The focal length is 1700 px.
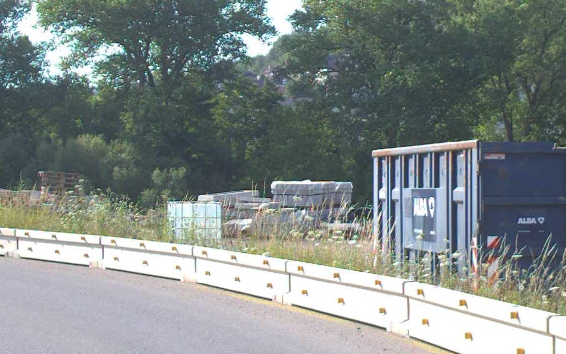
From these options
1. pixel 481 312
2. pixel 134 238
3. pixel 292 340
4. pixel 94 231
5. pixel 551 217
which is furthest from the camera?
pixel 94 231

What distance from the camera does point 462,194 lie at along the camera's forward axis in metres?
23.1

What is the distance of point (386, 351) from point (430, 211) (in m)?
10.3

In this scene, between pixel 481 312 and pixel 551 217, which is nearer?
pixel 481 312

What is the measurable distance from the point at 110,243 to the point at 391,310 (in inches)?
464

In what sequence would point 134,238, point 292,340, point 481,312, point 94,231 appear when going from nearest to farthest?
1. point 481,312
2. point 292,340
3. point 134,238
4. point 94,231

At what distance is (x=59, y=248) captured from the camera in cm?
2979

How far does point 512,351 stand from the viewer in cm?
1337

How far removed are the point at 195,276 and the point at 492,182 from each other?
4.85m

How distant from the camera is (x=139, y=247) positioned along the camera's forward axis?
26554 mm

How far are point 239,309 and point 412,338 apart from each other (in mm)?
3858

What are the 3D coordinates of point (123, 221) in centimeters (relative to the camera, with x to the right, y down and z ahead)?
(-272, 76, 2910)

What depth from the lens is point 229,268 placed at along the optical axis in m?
22.9

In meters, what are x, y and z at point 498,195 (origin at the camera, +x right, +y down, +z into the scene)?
(2.74, 0.23, 21.56)

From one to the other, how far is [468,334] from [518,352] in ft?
4.54

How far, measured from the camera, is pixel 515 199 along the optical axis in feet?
70.8

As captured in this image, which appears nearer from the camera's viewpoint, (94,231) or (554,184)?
(554,184)

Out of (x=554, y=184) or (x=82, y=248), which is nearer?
(x=554, y=184)

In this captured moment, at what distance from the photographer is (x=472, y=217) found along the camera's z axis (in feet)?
74.8

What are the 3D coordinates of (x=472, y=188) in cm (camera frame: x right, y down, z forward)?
(254, 16, 2275)

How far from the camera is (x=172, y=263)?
25.2 meters

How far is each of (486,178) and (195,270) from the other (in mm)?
4697

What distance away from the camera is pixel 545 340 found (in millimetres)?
12604
